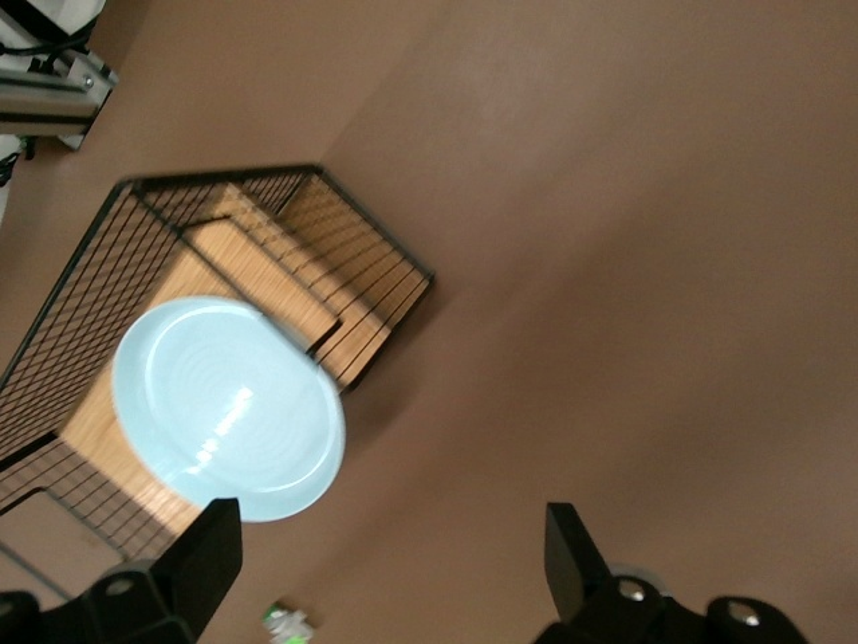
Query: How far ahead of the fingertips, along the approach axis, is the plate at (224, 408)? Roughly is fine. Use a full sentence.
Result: The plate lies ahead of the gripper tips, along the gripper axis, by 23cm.
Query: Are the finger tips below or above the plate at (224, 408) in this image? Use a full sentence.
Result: The finger tips appear below the plate at (224, 408) in the image.
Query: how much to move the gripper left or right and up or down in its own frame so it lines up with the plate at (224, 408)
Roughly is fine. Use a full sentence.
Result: To line the gripper up with the plate at (224, 408) in its own frame, it should move 15cm to the left and 3cm down.
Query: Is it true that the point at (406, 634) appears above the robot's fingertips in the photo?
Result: No.
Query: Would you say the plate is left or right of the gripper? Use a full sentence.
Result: To grasp the plate, the jaws have to slide left.
